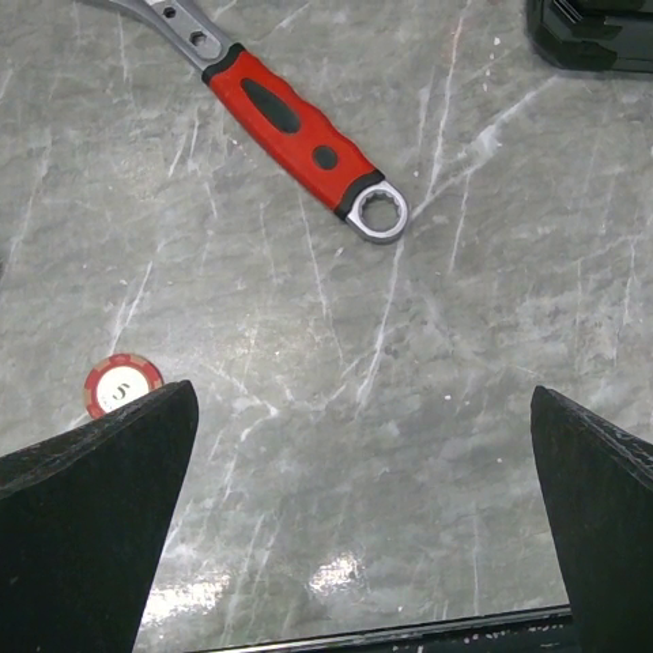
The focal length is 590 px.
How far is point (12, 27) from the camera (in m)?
0.32
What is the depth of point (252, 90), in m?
0.31
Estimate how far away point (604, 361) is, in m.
0.33
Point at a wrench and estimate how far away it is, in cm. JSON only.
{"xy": [287, 125], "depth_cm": 31.0}
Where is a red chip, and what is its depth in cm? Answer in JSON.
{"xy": [124, 377], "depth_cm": 30.5}
